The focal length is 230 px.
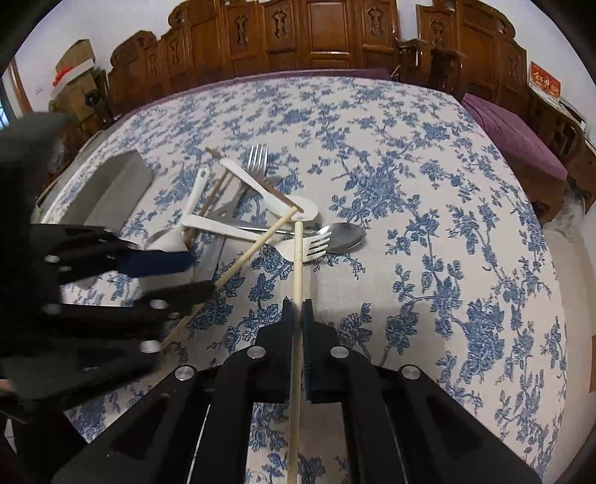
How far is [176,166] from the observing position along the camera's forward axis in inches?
11.73

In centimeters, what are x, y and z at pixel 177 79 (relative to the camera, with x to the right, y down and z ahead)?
(-76.6, -110.4, 101.6)

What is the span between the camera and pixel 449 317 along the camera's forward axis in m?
0.143

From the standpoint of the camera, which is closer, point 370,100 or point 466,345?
point 466,345

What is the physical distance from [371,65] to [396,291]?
46.54 inches

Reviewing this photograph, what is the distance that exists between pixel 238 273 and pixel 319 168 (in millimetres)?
148

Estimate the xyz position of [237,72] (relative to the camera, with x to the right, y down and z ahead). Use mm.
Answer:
(-332, -1002, 964)

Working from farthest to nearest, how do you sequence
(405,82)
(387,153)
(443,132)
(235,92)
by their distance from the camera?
(405,82) → (235,92) → (443,132) → (387,153)

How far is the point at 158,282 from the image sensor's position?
16.0cm

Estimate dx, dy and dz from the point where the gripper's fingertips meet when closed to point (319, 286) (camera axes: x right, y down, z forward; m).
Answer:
(0.016, -0.010, 0.044)

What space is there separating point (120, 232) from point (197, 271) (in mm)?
159

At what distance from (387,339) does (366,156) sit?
0.208 m

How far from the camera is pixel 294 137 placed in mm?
293

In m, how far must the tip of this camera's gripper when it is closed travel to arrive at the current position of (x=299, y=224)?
0.061

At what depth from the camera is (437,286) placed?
158mm

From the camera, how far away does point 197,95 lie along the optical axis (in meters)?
0.533

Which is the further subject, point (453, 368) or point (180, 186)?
point (180, 186)

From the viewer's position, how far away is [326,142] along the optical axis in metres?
0.278

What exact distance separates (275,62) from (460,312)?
1.308 metres

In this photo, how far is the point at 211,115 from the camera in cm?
39.5

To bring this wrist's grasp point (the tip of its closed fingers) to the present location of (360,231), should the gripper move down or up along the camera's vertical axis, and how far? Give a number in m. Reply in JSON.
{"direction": "up", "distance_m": 0.052}

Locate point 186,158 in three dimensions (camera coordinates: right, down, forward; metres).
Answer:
(-0.170, -0.143, 0.306)

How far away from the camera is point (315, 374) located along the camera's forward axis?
0.237ft

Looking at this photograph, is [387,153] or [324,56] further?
[324,56]

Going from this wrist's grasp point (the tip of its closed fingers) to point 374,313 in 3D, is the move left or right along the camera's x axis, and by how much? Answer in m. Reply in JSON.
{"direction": "right", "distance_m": 0.056}

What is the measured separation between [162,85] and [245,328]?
171.4 centimetres

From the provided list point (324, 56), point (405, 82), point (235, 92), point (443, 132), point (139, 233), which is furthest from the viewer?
point (324, 56)
